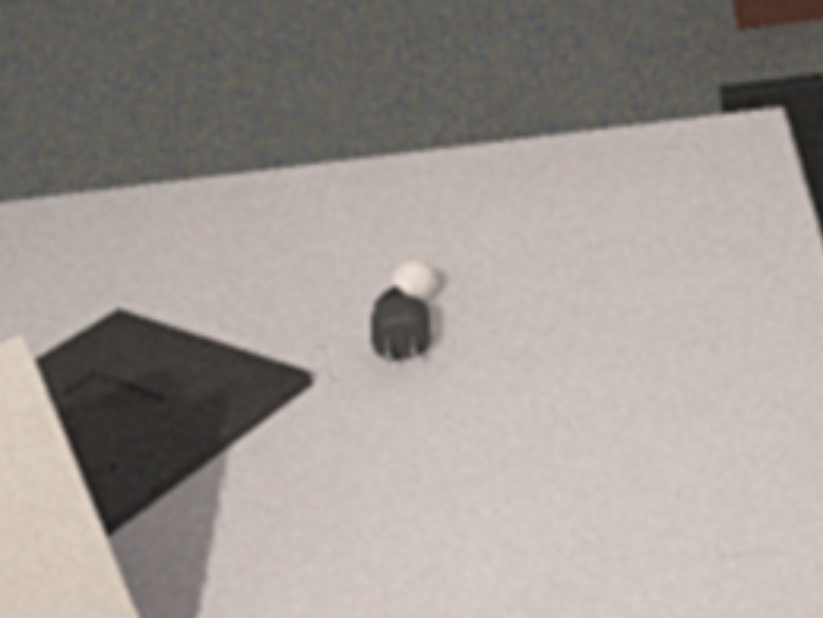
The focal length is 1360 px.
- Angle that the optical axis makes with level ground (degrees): 29 degrees
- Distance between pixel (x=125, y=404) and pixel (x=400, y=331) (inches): 6 inches
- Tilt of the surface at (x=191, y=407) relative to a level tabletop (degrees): 0 degrees
